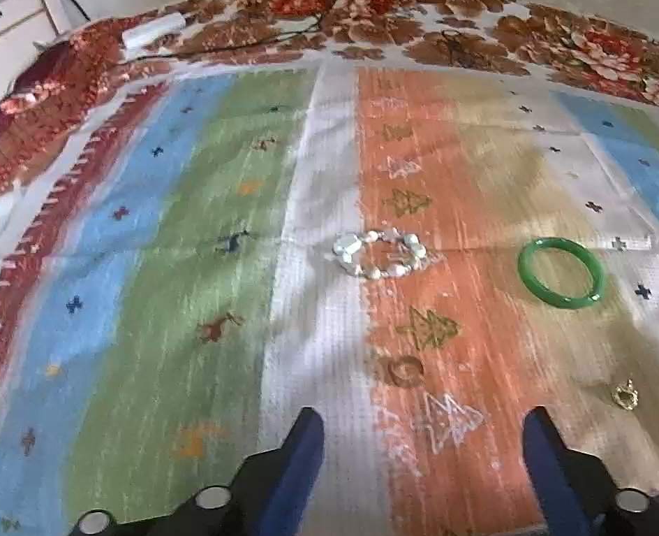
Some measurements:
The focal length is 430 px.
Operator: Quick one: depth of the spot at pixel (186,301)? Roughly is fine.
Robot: Around 30 centimeters.
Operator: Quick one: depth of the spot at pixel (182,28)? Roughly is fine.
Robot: Around 78 centimeters.
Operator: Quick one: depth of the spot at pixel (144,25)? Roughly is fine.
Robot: Around 79 centimeters.
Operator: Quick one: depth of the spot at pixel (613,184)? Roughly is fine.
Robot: Around 40 centimeters.
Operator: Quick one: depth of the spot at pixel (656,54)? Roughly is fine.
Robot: Around 70 centimeters.
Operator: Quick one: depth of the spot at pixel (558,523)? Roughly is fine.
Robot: Around 7 centimeters.
